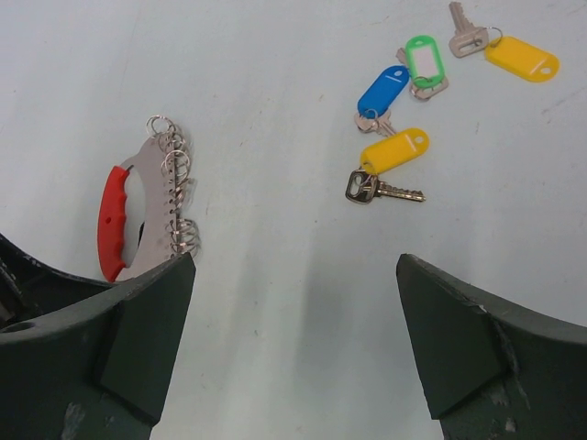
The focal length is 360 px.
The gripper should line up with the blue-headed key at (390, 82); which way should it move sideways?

right

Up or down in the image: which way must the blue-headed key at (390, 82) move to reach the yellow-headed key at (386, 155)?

down

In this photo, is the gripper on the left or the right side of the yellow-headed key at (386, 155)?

left

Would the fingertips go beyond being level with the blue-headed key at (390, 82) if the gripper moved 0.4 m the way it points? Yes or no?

yes

